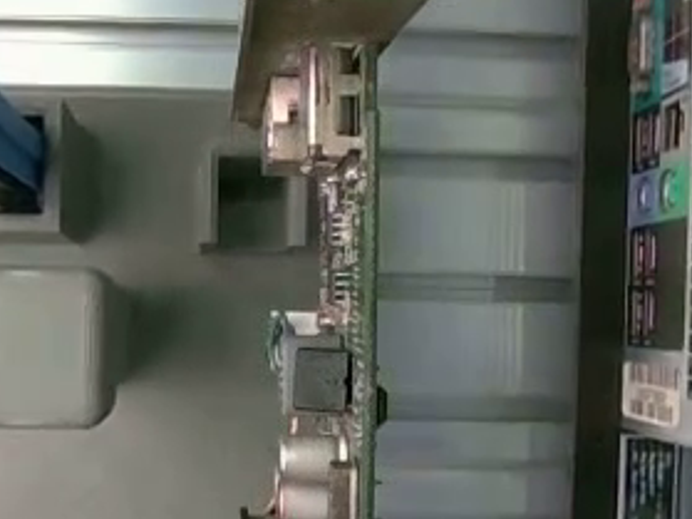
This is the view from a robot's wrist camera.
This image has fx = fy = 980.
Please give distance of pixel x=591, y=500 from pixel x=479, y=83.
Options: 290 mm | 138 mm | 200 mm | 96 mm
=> 138 mm
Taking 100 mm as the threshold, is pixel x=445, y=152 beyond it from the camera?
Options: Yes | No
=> Yes
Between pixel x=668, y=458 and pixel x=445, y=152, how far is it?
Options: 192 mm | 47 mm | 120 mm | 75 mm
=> 120 mm
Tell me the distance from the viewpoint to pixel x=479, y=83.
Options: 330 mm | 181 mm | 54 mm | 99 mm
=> 330 mm
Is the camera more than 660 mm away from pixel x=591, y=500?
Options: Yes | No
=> No
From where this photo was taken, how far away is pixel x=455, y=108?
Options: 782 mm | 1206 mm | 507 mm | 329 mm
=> 329 mm
